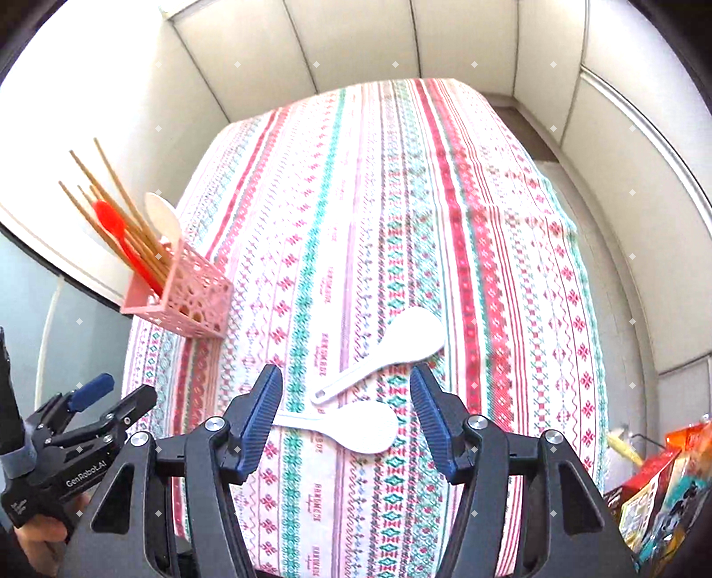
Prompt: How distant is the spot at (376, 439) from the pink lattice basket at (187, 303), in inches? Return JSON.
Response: {"answer_in": 8.2}

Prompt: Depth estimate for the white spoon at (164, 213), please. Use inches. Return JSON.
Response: {"answer_in": 7.6}

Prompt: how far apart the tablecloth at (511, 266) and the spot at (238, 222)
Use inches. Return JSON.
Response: {"answer_in": 14.0}

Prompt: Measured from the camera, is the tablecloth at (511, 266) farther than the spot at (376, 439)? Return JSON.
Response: {"answer": true}

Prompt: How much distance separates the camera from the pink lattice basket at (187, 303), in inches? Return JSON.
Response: {"answer_in": 8.8}

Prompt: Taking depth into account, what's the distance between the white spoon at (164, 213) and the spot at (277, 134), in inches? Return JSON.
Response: {"answer_in": 13.5}

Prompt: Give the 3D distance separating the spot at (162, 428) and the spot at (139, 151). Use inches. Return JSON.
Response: {"answer_in": 27.8}

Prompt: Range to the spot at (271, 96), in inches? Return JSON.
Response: {"answer_in": 32.9}

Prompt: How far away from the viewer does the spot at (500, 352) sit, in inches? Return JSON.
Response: {"answer_in": 8.5}

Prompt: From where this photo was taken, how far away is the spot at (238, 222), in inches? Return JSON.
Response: {"answer_in": 14.2}

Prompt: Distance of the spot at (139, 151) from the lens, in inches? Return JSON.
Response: {"answer_in": 19.6}

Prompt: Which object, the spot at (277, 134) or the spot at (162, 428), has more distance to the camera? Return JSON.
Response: {"answer": "spot at (277, 134)"}

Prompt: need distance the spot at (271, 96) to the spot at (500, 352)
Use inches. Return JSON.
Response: {"answer_in": 45.3}

